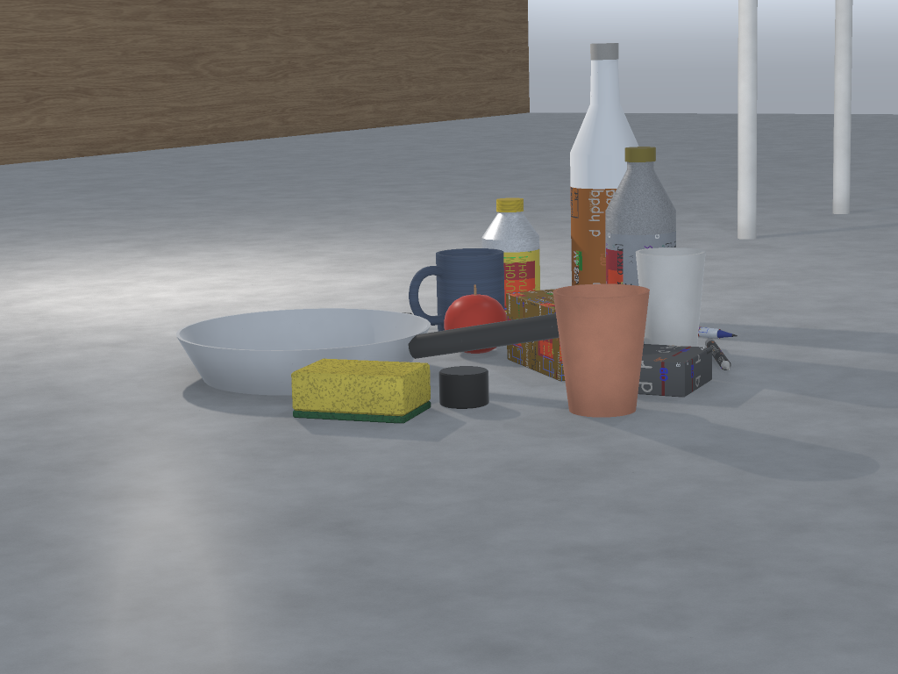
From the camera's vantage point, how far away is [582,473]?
1.267m

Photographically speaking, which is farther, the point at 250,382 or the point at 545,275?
the point at 545,275

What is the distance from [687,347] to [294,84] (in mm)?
4207

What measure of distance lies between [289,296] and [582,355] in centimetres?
79.7

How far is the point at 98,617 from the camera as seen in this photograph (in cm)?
97.8

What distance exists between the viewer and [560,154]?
178.58 inches

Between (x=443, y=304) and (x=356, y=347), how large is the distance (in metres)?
0.286

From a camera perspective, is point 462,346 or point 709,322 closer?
point 462,346

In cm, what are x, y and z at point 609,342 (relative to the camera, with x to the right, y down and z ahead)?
(13.1, 0.5, 143.0)

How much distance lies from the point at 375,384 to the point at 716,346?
0.411m

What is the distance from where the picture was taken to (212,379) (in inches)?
63.07

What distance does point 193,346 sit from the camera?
5.205ft

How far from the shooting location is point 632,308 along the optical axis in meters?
1.429

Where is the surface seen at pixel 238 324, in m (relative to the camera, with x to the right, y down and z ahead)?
(-0.210, -0.013, 1.741)

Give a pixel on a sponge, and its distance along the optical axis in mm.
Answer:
[361,390], 1450 mm

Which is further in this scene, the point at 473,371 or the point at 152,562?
the point at 473,371

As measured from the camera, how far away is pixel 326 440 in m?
1.389

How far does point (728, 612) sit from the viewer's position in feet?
3.148
